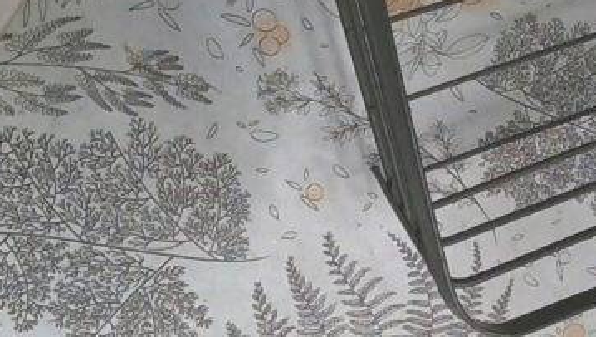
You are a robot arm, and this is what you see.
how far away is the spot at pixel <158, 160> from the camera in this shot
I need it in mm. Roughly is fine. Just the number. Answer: 294
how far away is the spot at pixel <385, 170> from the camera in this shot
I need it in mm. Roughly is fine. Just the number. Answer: 307
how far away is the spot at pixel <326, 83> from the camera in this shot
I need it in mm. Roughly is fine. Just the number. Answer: 305
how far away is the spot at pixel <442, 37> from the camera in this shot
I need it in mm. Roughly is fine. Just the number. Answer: 313
